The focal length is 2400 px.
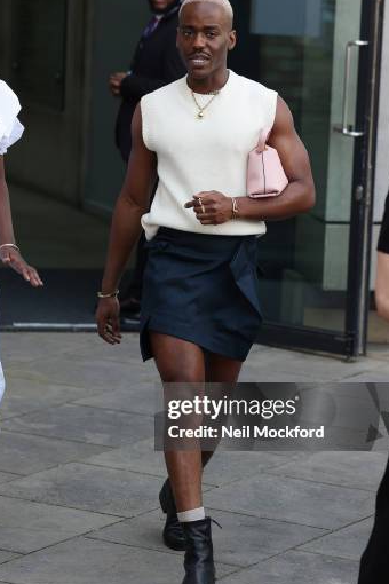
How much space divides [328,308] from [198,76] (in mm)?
5523

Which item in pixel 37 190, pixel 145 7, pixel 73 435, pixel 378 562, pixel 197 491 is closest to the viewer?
pixel 378 562

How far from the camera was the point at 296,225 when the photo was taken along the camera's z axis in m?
12.7

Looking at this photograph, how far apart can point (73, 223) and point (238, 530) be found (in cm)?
1168

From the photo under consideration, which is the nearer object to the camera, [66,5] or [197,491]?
[197,491]

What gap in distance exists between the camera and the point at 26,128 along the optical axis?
23584 millimetres

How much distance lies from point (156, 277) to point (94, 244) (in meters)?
10.7

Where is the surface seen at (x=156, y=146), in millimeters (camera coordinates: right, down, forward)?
(-118, -449, 7387)

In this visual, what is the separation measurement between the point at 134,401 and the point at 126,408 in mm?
207

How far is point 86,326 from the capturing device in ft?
43.1

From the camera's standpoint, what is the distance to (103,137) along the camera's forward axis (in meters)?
20.2

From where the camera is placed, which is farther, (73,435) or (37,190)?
(37,190)

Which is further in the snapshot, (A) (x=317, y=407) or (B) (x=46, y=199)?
(B) (x=46, y=199)

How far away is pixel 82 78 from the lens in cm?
2100

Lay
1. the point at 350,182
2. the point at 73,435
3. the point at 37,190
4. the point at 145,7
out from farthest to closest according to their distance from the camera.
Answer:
1. the point at 37,190
2. the point at 145,7
3. the point at 350,182
4. the point at 73,435

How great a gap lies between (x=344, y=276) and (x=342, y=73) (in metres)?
1.06

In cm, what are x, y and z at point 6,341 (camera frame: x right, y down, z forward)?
(-99, 26, 1263)

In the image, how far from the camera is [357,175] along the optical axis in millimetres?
12099

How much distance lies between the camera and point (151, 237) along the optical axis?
7471 millimetres

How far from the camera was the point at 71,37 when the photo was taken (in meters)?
21.4

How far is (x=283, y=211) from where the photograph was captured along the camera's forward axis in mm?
7305

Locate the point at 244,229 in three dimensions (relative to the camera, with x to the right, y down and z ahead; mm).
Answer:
(152, -190, 7323)

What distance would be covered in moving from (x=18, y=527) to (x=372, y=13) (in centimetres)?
464
